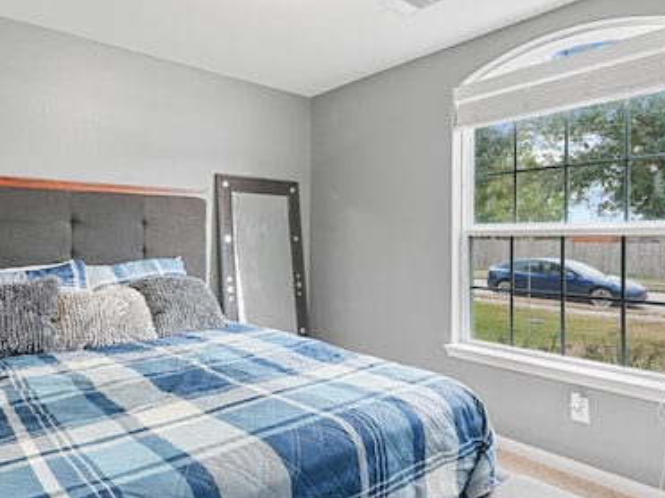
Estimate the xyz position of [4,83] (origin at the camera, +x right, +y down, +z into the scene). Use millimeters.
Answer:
(-1815, -916, 2573)

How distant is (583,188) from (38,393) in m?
2.65

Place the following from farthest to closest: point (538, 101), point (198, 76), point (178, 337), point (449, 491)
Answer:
1. point (198, 76)
2. point (538, 101)
3. point (178, 337)
4. point (449, 491)

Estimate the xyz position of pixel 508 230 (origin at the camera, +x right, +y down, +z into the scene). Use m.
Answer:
(1.01, -0.11, 2.99)

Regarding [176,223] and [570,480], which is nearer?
[570,480]

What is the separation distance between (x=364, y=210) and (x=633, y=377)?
1904mm

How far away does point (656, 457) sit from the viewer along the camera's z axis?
2392 mm

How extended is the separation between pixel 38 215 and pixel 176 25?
132cm

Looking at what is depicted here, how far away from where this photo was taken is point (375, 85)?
3622mm

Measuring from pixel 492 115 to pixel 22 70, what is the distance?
2690 millimetres

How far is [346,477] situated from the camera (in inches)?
47.7

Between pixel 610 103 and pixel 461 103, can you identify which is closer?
pixel 610 103

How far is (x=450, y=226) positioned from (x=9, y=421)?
8.45 ft

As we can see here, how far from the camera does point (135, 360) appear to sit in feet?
6.15

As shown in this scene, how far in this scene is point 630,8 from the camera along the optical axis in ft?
8.13

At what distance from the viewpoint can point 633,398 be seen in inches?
96.9

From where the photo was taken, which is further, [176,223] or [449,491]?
[176,223]

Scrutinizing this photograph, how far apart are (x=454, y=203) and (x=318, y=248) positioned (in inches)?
50.6

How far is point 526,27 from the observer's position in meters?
2.84

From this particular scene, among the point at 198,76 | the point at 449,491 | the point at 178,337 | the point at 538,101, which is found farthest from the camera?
the point at 198,76

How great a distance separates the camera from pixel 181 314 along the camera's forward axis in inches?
96.2

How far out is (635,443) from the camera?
2452 mm

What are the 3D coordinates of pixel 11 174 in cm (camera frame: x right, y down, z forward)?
(-180, -42, 260)
